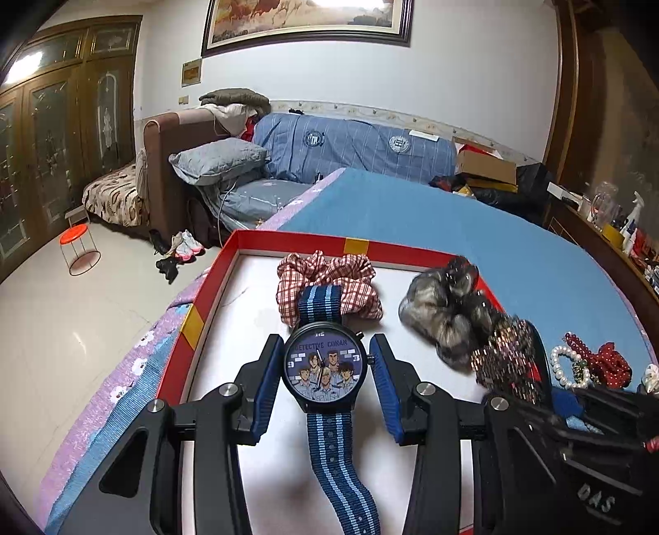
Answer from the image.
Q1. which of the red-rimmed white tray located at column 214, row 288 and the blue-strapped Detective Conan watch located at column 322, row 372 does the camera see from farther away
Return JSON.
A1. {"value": "red-rimmed white tray"}

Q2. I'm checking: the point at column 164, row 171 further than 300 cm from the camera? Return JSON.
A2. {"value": false}

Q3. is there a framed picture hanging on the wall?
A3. yes, there is

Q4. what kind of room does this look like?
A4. it looks like a living room with a sofa, a shiny pale floor and big wooden doors.

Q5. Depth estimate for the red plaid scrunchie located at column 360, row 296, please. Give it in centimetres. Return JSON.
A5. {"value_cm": 18.6}

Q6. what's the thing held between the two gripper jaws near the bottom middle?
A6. it's a wristwatch with a blue striped strap and a cartoon picture on its face.

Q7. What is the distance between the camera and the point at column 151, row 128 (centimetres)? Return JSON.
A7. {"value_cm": 105.5}

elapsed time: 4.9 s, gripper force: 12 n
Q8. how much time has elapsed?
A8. 4.9 s

